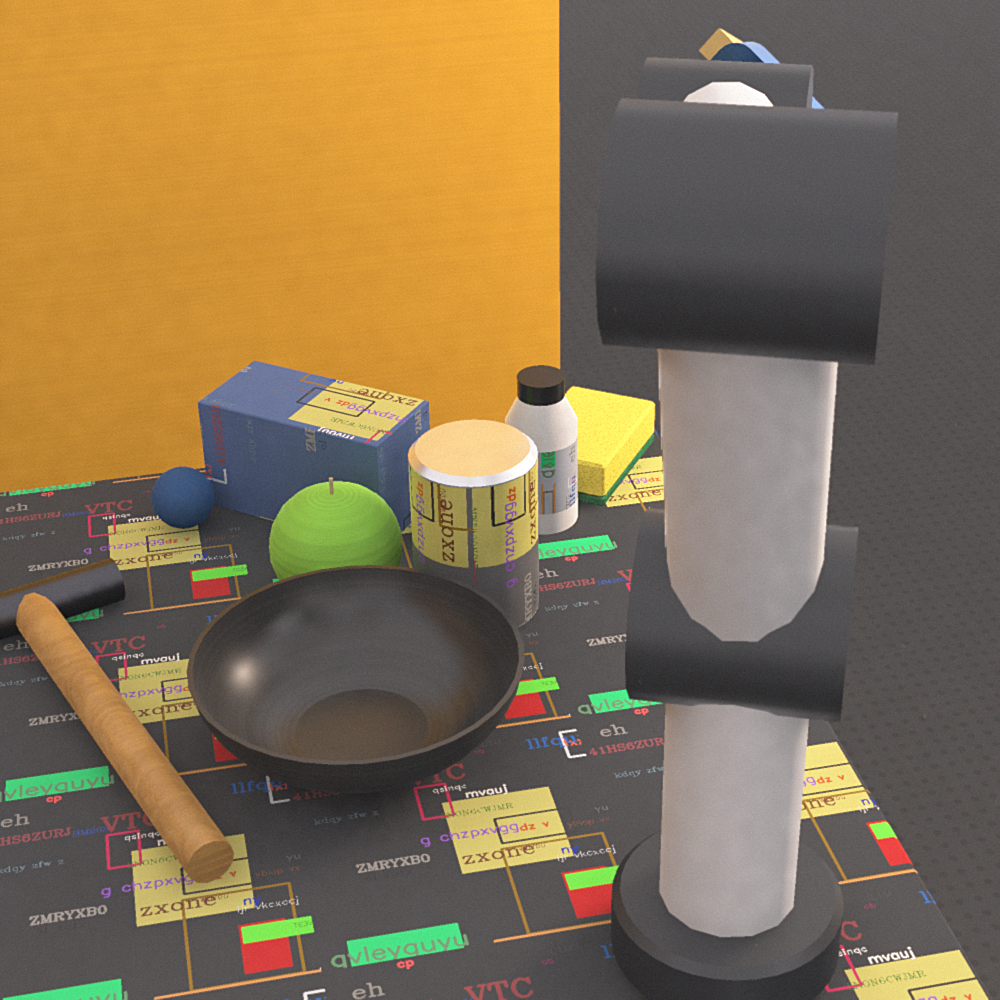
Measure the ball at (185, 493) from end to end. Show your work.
Real size ~ 3.8 cm
Edge pixels: (161, 519), (204, 475)
Apparent size = sqrt((204 - 161)**2 + (519 - 475)**2) = 62 px
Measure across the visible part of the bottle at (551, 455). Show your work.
Real size ~ 10.8 cm
Edge pixels: (526, 367), (571, 525)
Apparent size = sqrt((571 - 526)**2 + (525 - 367)**2) = 164 px
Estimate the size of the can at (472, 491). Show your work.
Real size ~ 9.8 cm
Edge pixels: (472, 420), (474, 587)
Apparent size = sqrt((474 - 472)**2 + (587 - 420)**2) = 167 px
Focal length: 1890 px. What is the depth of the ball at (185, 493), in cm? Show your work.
Depth = focal length * real size / apparent size = 1890 * 3.8 / 62 = 115.8 cm
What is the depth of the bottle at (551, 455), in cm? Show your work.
Depth = focal length * real size / apparent size = 1890 * 10.8 / 164 = 124.5 cm
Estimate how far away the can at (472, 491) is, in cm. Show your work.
Depth = focal length * real size / apparent size = 1890 * 9.8 / 167 = 110.9 cm
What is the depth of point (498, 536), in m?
1.07
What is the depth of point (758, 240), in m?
0.58
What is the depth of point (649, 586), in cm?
76.1
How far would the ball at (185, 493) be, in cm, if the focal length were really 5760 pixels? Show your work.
Depth = focal length * real size / apparent size = 5760 * 3.8 / 62 = 353.0 cm
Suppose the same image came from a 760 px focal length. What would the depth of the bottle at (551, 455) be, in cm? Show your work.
Depth = focal length * real size / apparent size = 760 * 10.8 / 164 = 50.0 cm
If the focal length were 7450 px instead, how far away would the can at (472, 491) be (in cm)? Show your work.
Depth = focal length * real size / apparent size = 7450 * 9.8 / 167 = 437.2 cm
